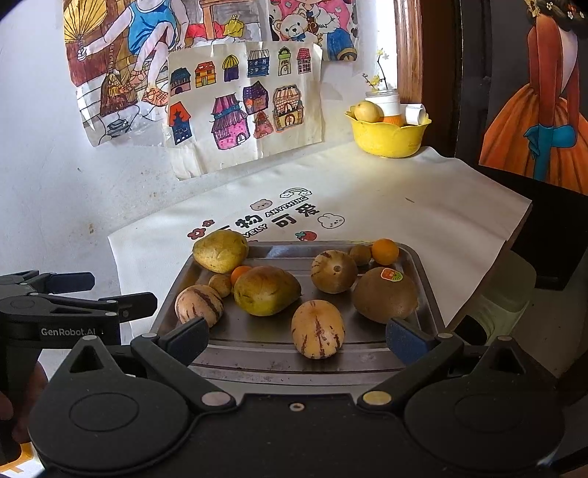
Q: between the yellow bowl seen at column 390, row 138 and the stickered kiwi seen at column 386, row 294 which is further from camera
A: yellow bowl
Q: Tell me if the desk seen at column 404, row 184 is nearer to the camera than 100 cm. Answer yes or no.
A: yes
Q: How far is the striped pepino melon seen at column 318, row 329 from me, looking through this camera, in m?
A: 0.220
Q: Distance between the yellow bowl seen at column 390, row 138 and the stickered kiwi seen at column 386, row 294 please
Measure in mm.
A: 434
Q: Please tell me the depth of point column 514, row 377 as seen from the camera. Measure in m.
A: 0.052
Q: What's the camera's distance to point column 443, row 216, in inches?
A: 16.2
